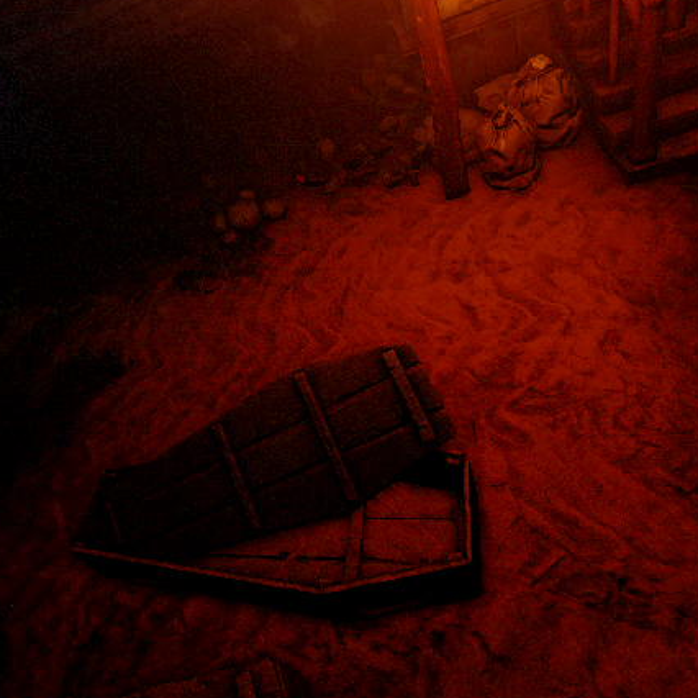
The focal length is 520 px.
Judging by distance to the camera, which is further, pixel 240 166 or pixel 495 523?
pixel 240 166

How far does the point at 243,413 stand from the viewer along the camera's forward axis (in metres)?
2.62

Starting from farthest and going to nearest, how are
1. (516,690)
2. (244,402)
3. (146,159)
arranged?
(146,159)
(244,402)
(516,690)

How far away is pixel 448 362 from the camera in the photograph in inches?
125

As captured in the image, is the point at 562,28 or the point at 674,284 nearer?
the point at 674,284

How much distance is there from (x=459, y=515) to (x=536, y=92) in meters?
3.26

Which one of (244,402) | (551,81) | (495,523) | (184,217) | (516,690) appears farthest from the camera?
(184,217)

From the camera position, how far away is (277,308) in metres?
4.05

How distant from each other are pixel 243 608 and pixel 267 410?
937 millimetres

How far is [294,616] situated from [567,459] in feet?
4.83

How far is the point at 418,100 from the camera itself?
17.3 ft

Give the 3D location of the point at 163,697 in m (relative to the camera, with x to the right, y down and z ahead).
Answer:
(-0.70, 1.30, 1.93)

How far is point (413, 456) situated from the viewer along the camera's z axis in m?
2.36

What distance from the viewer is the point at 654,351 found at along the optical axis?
2833 millimetres

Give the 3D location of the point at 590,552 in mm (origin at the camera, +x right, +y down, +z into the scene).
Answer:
(995, 846, 2262)

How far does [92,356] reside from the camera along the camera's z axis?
421cm

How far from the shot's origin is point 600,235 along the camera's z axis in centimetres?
355

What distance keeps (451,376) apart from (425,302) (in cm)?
69

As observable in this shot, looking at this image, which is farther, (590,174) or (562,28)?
(562,28)

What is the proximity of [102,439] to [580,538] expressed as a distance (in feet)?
9.89

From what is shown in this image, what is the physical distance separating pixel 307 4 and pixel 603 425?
7.81 meters

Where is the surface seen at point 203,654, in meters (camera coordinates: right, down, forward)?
(-0.68, 1.42, 2.41)

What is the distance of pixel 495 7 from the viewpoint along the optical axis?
4337 millimetres
